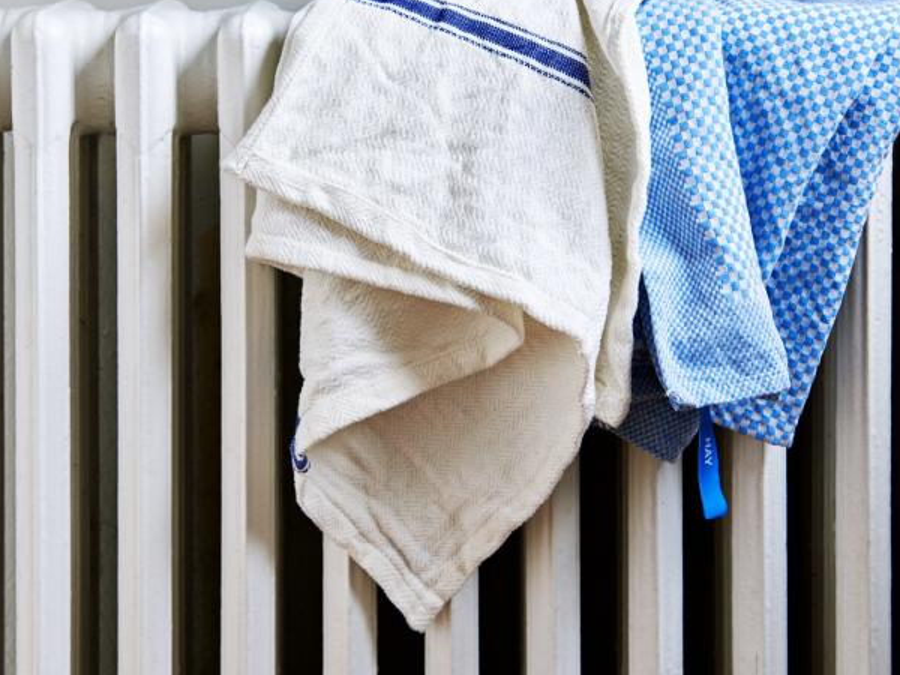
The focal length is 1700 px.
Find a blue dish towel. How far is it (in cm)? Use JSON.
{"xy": [761, 188], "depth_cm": 84.0}
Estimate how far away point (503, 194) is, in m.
0.803
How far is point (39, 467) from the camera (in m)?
0.899
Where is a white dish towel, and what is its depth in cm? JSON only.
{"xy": [453, 242], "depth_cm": 79.4}
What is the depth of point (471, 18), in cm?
84.0
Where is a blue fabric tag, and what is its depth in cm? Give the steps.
Position in the image: (710, 470)
Endpoints: (704, 408), (714, 519)
Apparent span = √((714 − 704)² + (519 − 408)²) = 111 px
Actual span ≈ 5.7 cm
Depth = focal length × actual span / apparent span = 1700 × 5.7 / 111 = 87.3 cm
